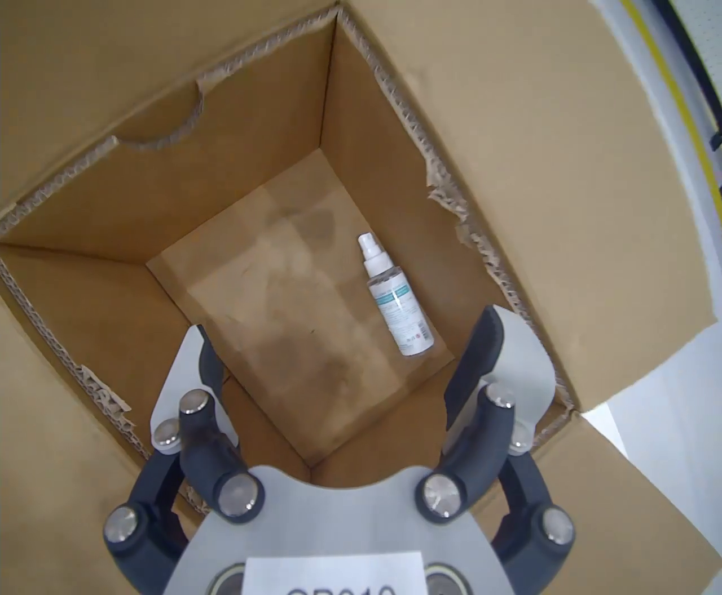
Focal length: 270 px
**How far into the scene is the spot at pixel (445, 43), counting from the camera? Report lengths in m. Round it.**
0.14 m

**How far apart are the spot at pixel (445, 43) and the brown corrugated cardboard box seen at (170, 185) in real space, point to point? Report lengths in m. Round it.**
0.19 m

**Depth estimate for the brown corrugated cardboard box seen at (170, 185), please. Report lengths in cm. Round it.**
18 cm

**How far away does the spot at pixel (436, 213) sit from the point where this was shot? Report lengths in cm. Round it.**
18 cm

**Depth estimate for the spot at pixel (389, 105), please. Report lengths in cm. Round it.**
15 cm

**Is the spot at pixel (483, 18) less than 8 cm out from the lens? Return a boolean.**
False

